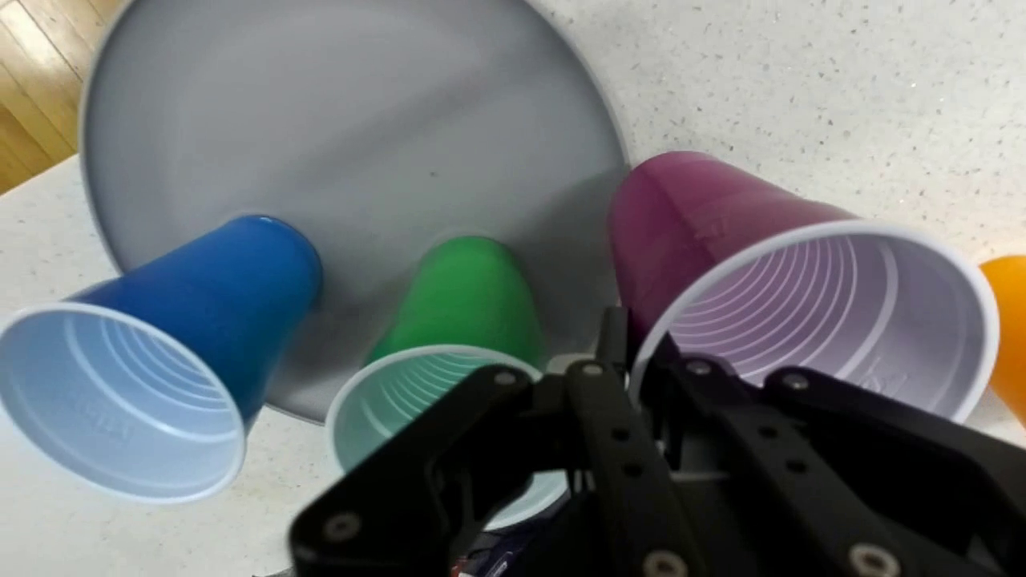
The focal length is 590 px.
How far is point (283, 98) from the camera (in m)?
0.27
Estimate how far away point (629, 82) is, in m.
0.27
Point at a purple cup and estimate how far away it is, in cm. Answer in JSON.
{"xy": [710, 251], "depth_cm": 14.2}
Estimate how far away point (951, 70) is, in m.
0.26
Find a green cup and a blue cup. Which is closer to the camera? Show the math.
Green cup: at (465, 327), depth ≈ 20.7 cm
Blue cup: at (137, 361), depth ≈ 26.1 cm
Compare the depths: 20.7 < 26.1
Closer: green cup
